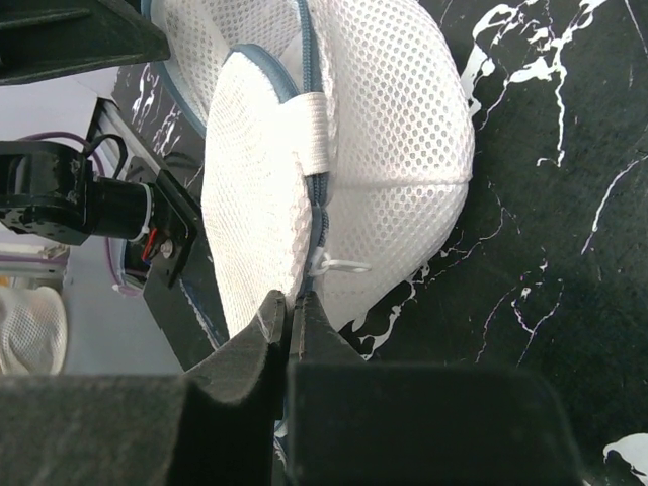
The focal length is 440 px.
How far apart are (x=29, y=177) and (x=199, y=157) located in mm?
147

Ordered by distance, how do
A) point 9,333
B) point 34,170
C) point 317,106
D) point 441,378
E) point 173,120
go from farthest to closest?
point 9,333
point 173,120
point 34,170
point 317,106
point 441,378

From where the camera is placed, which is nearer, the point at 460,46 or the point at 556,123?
the point at 556,123

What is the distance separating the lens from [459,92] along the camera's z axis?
0.559ft

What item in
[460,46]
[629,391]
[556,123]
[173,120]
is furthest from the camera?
[173,120]

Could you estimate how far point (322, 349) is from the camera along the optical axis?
0.09 meters

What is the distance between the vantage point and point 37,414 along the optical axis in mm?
31

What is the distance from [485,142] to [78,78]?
643 mm

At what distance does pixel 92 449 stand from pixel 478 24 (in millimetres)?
251

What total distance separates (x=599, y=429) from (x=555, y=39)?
0.16 meters

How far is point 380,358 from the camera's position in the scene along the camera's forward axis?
24.3 cm

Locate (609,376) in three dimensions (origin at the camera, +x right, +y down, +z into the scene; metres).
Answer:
(0.108, 0.051, 0.167)

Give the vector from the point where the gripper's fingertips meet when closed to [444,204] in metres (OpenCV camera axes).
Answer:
(0.058, -0.034, 0.024)

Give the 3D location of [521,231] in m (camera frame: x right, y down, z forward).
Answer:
(0.088, -0.005, 0.197)

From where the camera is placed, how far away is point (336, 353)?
86 millimetres

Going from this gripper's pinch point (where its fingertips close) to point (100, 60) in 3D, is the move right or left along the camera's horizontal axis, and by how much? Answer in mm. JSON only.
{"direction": "left", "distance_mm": 95}

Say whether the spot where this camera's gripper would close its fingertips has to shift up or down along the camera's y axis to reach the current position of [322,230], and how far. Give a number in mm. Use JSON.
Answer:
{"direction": "up", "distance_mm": 23}

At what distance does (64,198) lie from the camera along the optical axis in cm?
38.2

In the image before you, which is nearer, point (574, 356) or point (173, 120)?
point (574, 356)

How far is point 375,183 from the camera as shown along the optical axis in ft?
0.54

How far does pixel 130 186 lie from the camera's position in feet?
1.49

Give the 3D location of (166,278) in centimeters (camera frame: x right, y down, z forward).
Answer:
(-15.8, 3.6, 43.6)

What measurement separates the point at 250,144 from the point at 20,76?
12.9 cm

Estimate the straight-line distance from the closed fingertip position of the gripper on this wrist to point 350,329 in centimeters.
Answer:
11.8

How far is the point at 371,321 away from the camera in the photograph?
0.823ft

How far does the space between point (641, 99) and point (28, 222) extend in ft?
1.42

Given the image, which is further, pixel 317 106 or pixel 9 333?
pixel 9 333
